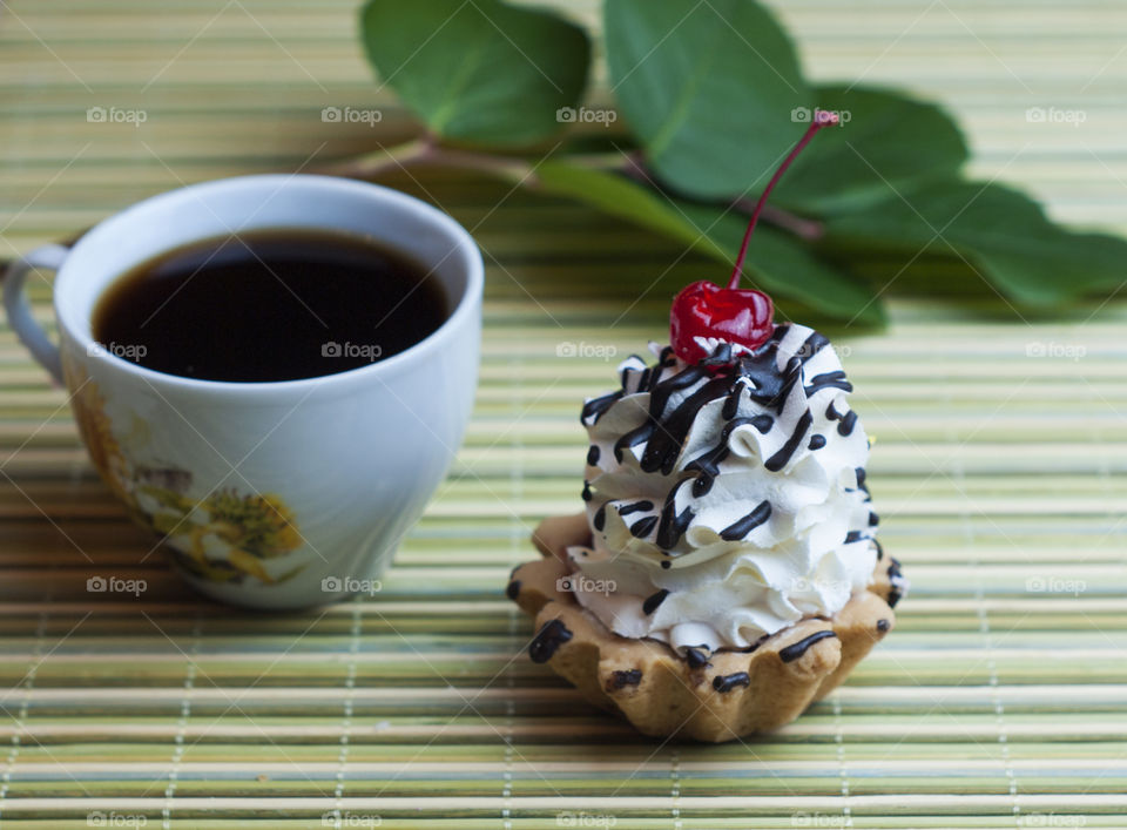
What's the overall length of the maraschino cherry? Report lengths in metres. 0.049
Judging by the image, how wide do you think the dessert tartlet is? Report lengths in metres. 0.062
Out of the green leaf located at column 720, row 240 and the maraschino cherry, which one is the farther away? green leaf
Real size comparison: the dessert tartlet versus the green leaf located at column 720, row 240. Which is bigger? dessert tartlet
